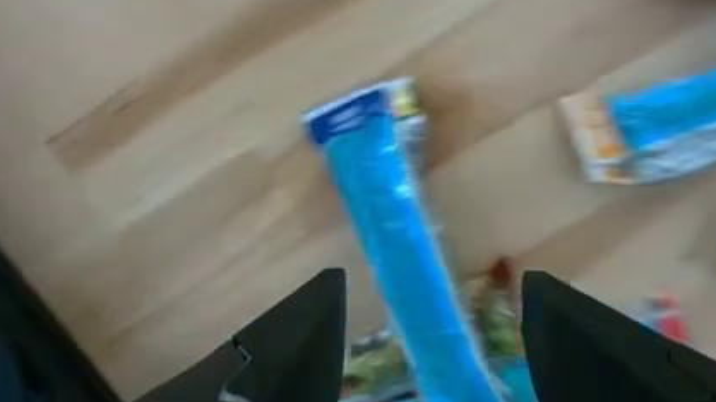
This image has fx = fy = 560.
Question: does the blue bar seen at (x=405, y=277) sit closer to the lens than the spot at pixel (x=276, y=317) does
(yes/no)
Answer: No.

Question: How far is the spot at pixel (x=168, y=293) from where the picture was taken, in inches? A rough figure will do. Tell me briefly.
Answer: Measured from the camera, the spot at pixel (x=168, y=293) is 9 inches away.

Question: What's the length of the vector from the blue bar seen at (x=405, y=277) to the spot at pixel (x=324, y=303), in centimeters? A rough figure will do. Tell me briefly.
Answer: From the blue bar seen at (x=405, y=277) to the spot at pixel (x=324, y=303) it is 10 centimeters.

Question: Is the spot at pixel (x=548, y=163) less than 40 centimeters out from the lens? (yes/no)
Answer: Yes.

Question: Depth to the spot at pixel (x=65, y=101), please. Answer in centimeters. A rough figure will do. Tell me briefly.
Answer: The camera is separated from the spot at pixel (x=65, y=101) by 21 centimeters.

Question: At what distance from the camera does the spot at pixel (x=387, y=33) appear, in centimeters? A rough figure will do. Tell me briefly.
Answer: The estimated depth of the spot at pixel (x=387, y=33) from the camera is 20 centimeters.

